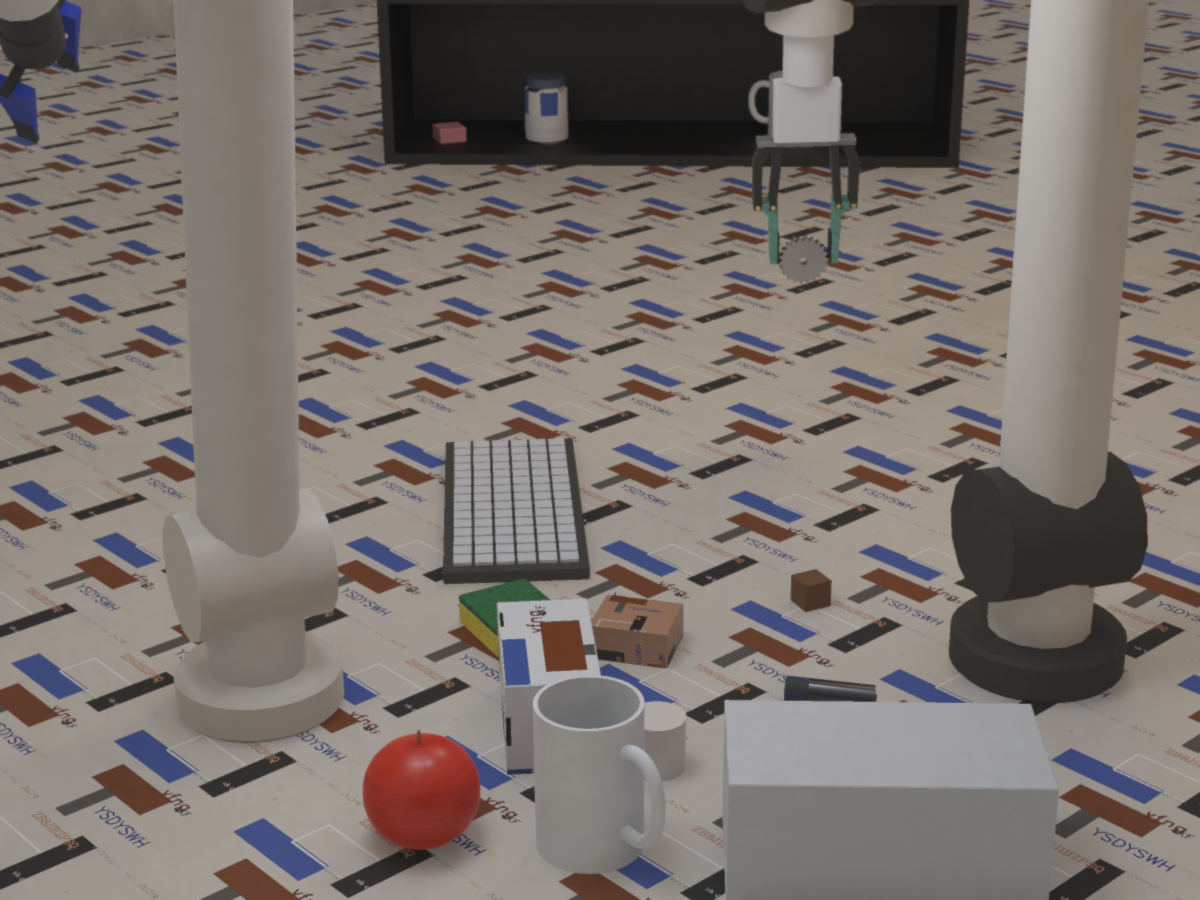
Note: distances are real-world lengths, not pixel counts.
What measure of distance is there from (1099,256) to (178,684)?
2.510 feet

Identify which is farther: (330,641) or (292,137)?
(330,641)

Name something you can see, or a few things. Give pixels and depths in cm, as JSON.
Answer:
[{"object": "mug", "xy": [593, 775], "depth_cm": 132.5}, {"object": "box", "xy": [637, 630], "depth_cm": 161.2}]

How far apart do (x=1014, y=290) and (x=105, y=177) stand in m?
1.913

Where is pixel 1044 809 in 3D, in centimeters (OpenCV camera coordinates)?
(28.7, 23.2, 128.6)

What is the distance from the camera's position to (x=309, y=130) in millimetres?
3329

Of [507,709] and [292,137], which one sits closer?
[292,137]

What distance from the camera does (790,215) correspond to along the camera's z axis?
2.840m

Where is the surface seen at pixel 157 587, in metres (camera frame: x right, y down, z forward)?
(-0.391, 0.122, 1.760)

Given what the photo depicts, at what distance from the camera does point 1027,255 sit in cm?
147.3

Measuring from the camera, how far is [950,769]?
4.271 feet

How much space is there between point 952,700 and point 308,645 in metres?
0.512

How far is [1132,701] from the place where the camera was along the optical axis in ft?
5.137

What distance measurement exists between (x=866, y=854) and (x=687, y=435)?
0.829m

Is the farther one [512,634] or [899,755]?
[512,634]

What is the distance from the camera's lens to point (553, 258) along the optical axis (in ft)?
8.715

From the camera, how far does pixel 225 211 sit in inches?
52.53

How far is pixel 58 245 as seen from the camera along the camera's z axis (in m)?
2.725
